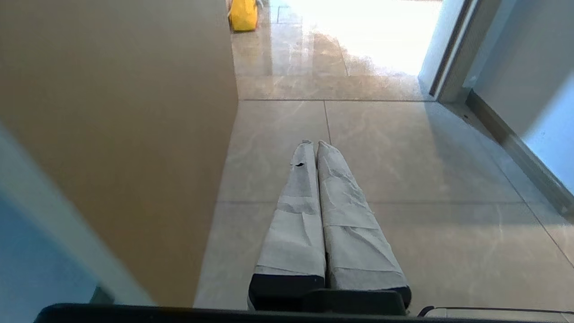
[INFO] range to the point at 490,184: 1013 mm
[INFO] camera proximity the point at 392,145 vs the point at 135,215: The point at 135,215
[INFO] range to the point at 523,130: 1066 mm
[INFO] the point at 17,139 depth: 245 mm
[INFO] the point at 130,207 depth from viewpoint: 422 mm
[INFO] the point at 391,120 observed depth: 1283 mm
